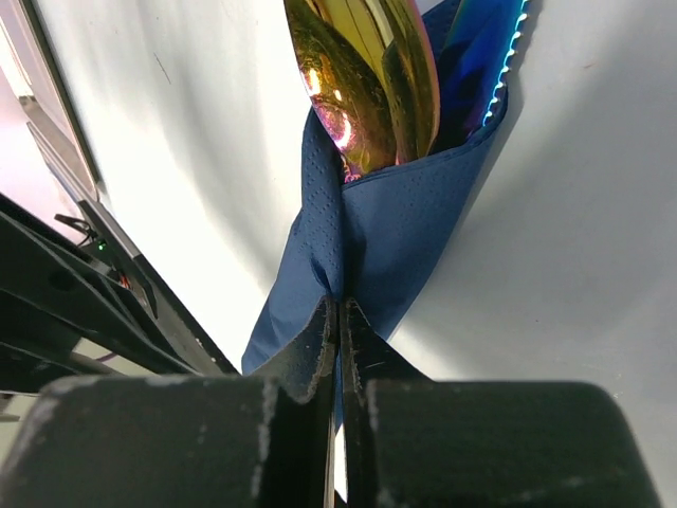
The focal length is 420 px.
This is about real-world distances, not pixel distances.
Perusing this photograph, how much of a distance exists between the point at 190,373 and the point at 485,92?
0.559 ft

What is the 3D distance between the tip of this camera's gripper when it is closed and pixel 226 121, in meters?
0.092

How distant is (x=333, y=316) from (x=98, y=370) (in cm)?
11.7

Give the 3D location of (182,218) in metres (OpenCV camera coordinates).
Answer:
(-0.111, -0.026, 0.284)

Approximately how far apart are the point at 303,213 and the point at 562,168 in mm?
74

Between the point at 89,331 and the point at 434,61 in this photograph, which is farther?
the point at 89,331

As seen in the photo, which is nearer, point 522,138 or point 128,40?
point 522,138

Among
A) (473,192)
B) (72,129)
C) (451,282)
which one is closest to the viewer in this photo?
(473,192)

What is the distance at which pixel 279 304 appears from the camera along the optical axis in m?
0.177

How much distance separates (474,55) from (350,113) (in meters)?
0.030

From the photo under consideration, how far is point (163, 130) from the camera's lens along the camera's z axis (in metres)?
0.234

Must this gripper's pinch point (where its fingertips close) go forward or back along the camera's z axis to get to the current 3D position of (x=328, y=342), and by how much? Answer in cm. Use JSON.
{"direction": "back", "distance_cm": 5.0}

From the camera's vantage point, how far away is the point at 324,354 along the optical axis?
92 millimetres

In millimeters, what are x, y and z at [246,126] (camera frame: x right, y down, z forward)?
(-38, -52, 165)

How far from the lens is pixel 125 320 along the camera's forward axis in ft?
0.581

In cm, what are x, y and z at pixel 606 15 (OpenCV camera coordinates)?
(4.3, -3.9, 6.6)

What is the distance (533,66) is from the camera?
77 mm

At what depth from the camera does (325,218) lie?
0.401 feet

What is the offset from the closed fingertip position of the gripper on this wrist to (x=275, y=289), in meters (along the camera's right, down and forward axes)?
(-0.027, -0.003, 0.026)

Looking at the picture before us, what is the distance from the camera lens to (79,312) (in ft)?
0.527

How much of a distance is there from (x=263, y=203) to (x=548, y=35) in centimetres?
13.4

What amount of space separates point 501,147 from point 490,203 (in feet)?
0.047

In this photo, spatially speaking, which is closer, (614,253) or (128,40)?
(614,253)

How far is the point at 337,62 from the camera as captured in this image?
92 mm

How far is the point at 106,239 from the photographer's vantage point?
0.522 m

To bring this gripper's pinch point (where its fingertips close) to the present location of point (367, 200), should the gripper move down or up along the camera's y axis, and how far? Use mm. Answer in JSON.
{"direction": "up", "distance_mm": 32}

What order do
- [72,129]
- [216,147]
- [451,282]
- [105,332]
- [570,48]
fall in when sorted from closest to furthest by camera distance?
[570,48], [451,282], [105,332], [216,147], [72,129]
